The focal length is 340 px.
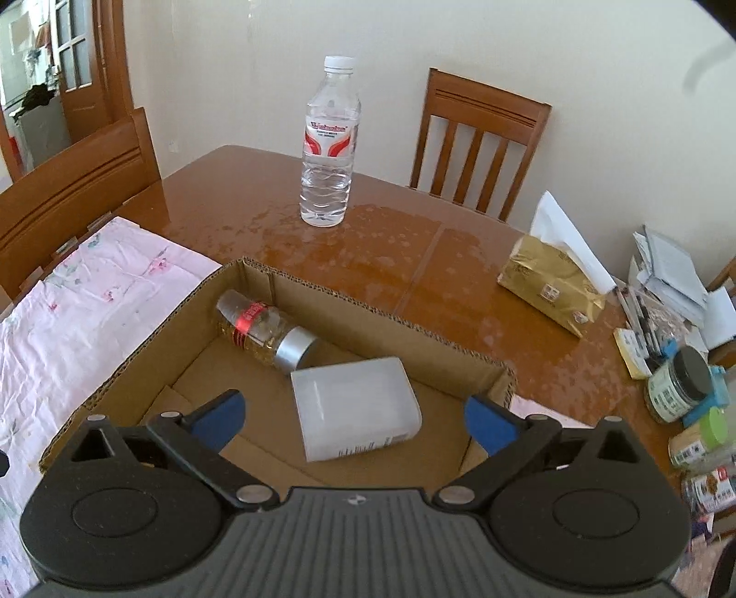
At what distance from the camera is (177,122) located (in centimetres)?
140.7

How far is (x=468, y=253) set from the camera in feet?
1.432

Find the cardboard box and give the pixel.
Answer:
(360, 326)

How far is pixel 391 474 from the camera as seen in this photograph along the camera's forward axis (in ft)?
0.770

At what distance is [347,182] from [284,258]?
0.123 m

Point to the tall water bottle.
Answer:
[329,143]

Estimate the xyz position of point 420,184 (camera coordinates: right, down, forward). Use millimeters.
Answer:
(223, -459, 1122)

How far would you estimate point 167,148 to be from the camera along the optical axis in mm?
1569

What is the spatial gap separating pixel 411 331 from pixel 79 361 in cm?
33.2

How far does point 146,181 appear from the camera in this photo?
0.510 m

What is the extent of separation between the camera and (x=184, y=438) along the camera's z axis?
7.3cm

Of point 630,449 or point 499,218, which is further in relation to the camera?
point 499,218

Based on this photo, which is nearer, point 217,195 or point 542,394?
point 542,394

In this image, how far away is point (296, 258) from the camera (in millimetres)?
399

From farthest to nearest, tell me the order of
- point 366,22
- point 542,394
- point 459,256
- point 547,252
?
1. point 366,22
2. point 459,256
3. point 547,252
4. point 542,394

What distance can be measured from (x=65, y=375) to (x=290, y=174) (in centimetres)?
45.2

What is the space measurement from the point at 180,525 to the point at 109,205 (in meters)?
0.641

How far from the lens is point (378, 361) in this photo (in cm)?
25.2

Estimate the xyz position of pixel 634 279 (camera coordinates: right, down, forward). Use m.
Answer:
(0.876, -0.114, 0.812)
